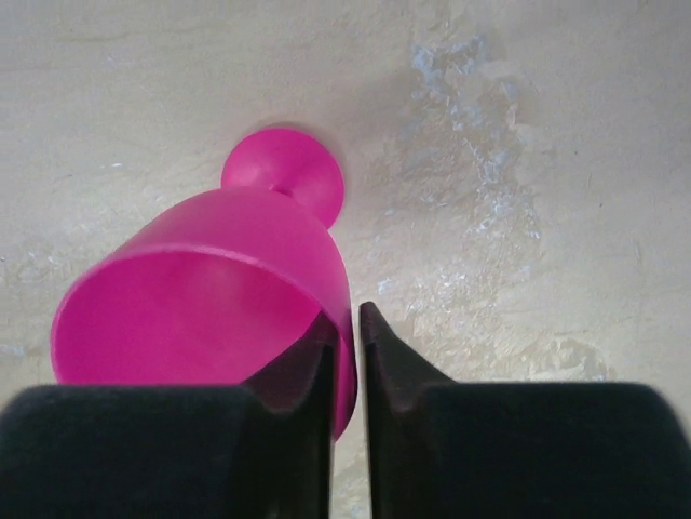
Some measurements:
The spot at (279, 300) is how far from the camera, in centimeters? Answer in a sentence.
The range from the camera to the spot at (279, 300) is 18 centimeters.
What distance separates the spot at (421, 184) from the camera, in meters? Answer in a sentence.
Measured from the camera, the spot at (421, 184) is 0.27 meters away.
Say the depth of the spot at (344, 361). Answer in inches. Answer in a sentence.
The z-distance from the camera to the spot at (344, 361) is 5 inches.
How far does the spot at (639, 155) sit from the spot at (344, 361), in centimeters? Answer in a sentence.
The 3D distance between the spot at (344, 361) and the spot at (639, 155) comes to 25 centimeters.
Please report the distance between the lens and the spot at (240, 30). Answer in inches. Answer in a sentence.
Measured from the camera, the spot at (240, 30) is 9 inches away.
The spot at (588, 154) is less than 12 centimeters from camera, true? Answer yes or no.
no
